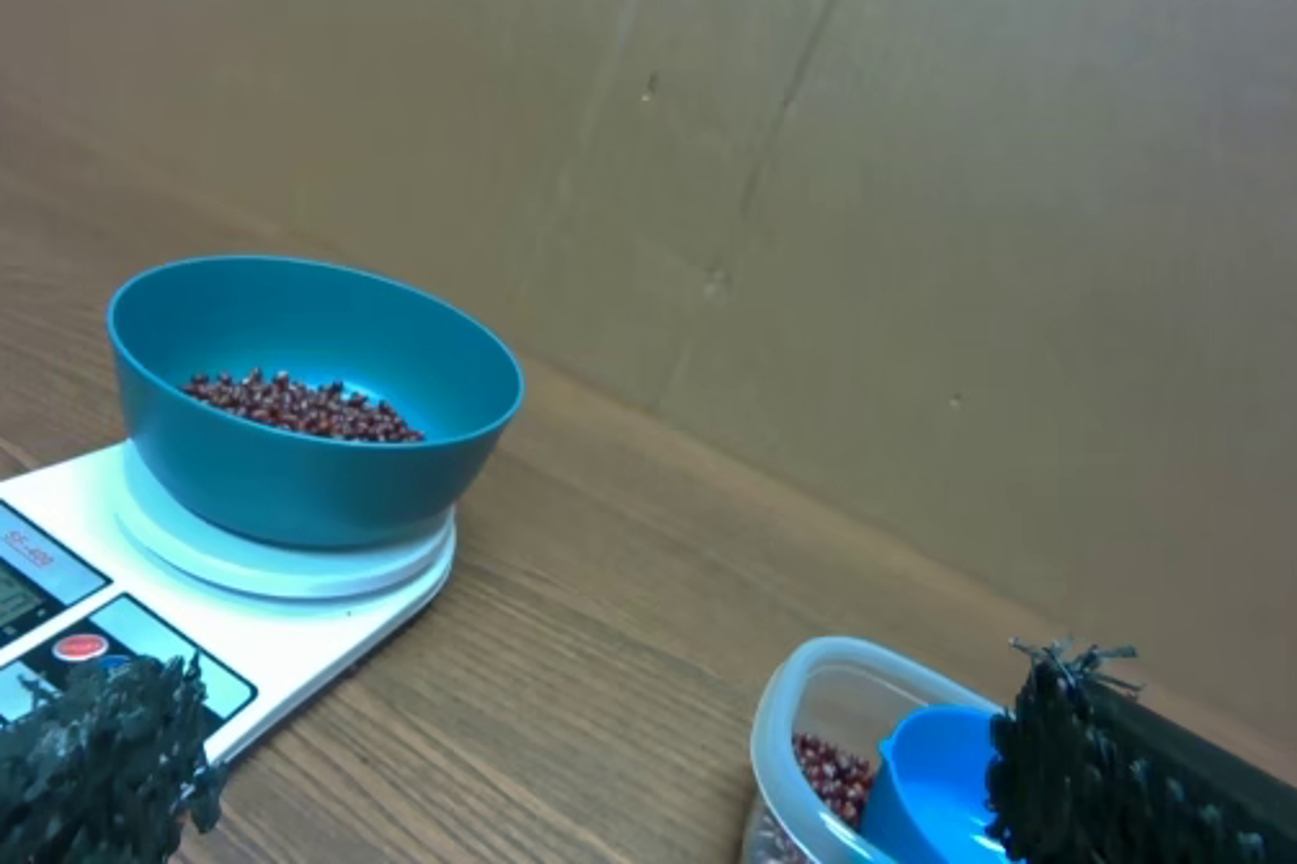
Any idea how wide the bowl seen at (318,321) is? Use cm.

14 centimetres

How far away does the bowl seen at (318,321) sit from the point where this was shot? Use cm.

43 centimetres

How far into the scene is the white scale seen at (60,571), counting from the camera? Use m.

0.30 metres

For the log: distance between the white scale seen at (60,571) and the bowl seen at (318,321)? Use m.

0.17 metres

